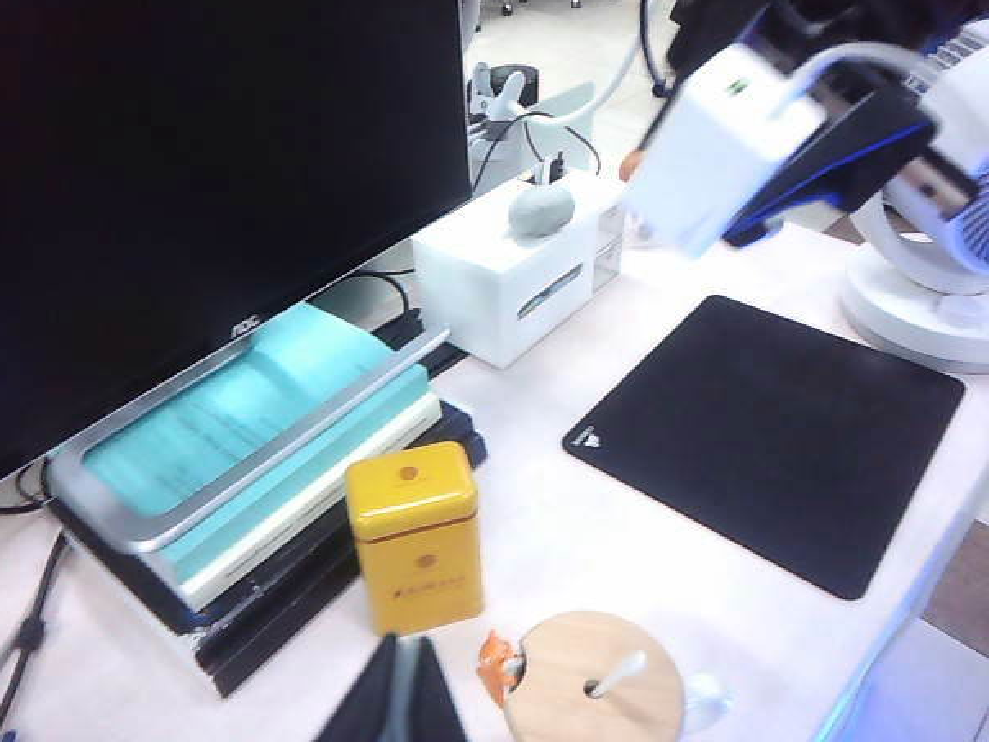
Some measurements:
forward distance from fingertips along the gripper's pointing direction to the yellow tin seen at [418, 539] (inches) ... 12.0
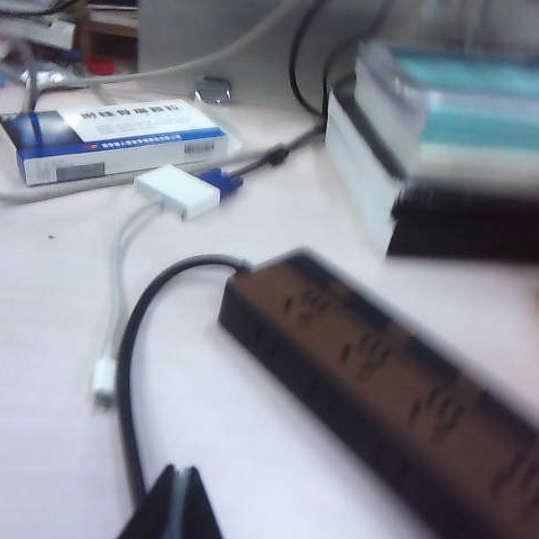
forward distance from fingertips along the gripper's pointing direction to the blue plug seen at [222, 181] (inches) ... 13.8
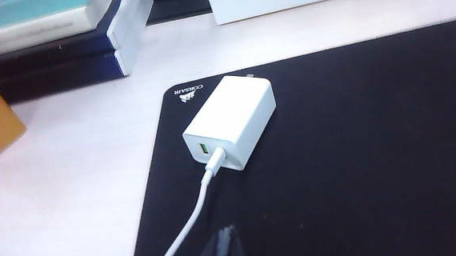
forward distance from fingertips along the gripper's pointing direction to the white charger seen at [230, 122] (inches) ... 5.8
